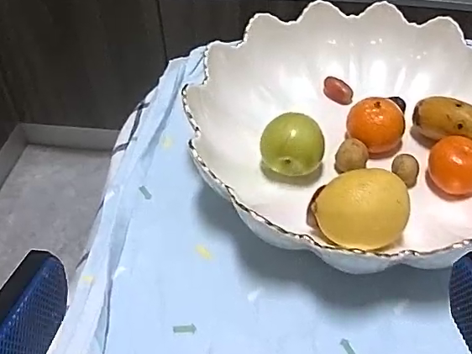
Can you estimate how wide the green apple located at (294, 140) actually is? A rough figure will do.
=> About 0.05 m across.
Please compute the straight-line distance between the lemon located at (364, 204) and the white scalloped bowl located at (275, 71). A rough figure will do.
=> 0.18 m
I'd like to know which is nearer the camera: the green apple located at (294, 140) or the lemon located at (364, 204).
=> Looks like the lemon.
